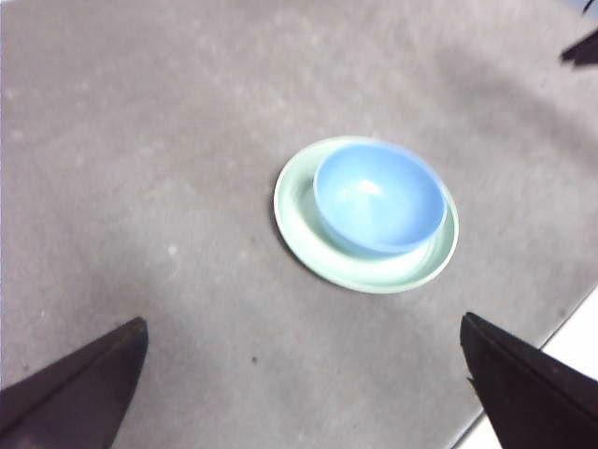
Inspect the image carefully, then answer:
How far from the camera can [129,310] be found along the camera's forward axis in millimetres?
379

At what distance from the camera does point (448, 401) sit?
37.4 cm

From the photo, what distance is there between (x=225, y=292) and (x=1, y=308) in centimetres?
18.9

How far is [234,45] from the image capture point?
24.63 inches

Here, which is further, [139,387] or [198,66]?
[198,66]

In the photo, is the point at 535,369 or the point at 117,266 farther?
the point at 117,266

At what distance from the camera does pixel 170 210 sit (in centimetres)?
44.4

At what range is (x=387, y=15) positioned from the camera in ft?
2.410

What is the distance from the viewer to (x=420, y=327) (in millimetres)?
411

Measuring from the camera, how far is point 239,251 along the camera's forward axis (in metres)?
0.427

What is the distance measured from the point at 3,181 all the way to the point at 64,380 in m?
0.443

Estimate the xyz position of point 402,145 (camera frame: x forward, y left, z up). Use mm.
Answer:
(559, -126, 105)

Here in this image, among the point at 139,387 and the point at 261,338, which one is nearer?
the point at 139,387

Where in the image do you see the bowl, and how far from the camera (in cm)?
(378, 196), 49.1 cm

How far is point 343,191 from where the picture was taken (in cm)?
48.9

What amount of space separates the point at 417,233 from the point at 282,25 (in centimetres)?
42.5

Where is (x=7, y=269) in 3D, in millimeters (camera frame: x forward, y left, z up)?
(384, 270, -40)

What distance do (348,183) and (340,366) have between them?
208 millimetres
